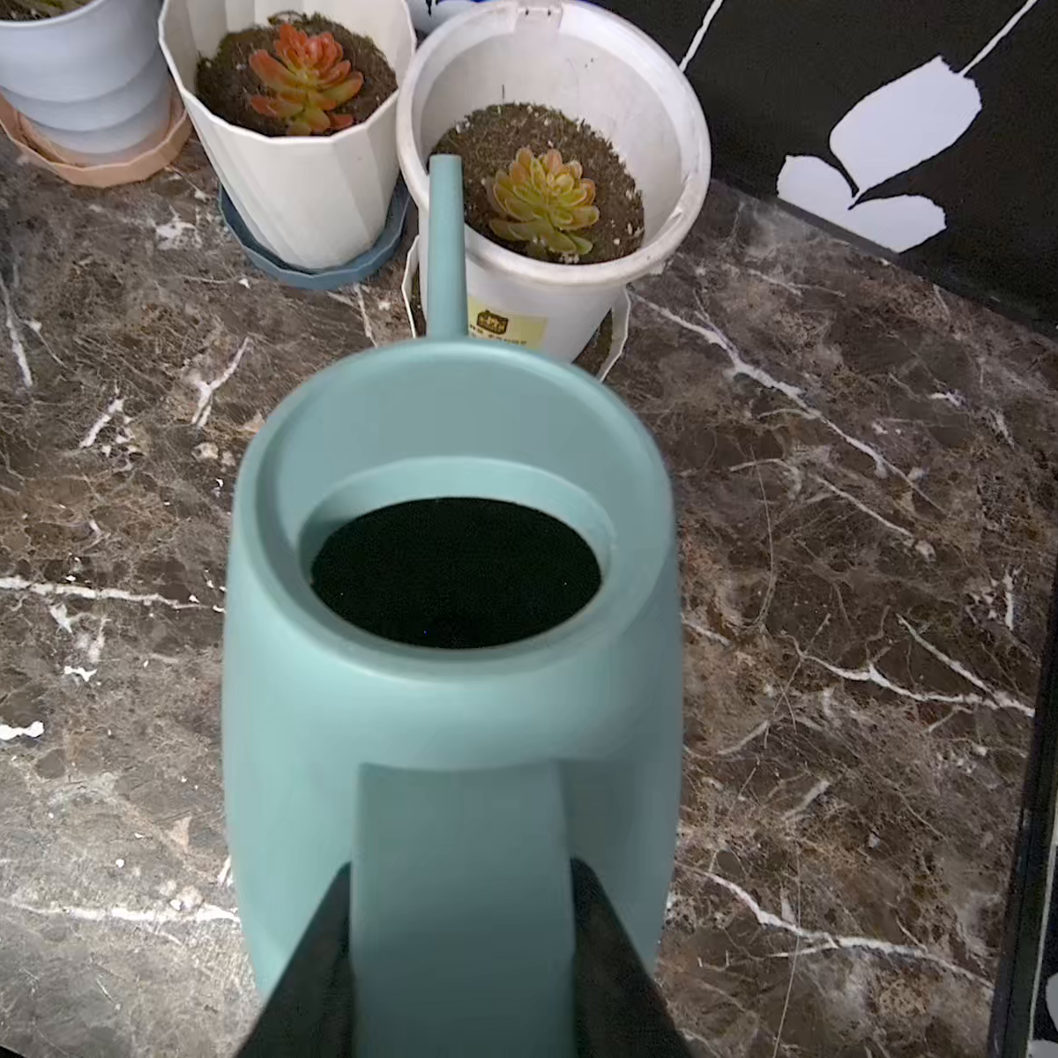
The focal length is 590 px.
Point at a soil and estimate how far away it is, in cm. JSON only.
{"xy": [507, 126], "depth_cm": 36.7}
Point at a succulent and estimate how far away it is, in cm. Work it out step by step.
Pixel: (314, 82)
Endpoints: (253, 71), (356, 94)
Size in pixels = sqrt((356 - 253)^2 + (94 - 71)^2) = 106 px
Real size: about 6.0 cm
Depth = focal length * real size / size in pixels = 590 * 6.0 / 106 = 33.4 cm
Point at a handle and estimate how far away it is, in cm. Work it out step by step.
Pixel: (460, 927)
Endpoints: (350, 910), (572, 910)
Size in pixels = 572 - 350 = 222 px
Real size: about 2.6 cm
Depth = focal length * real size / size in pixels = 590 * 2.6 / 222 = 6.9 cm
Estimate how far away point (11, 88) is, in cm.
35.9
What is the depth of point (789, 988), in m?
0.373
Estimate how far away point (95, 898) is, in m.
0.341
